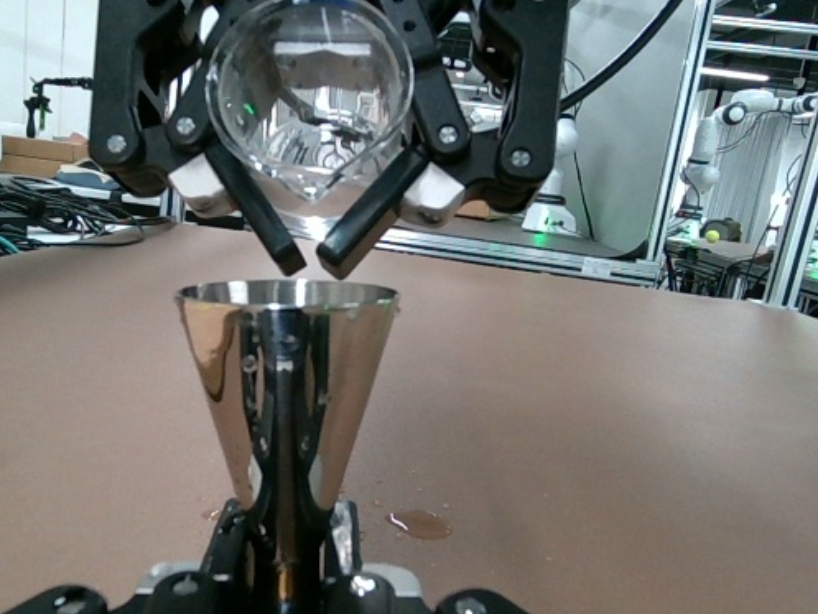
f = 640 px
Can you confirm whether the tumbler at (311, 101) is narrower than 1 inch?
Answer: No
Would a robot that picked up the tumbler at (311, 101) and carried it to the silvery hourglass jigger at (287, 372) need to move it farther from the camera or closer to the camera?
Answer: Closer
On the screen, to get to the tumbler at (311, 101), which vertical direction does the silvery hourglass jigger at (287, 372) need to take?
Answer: Up
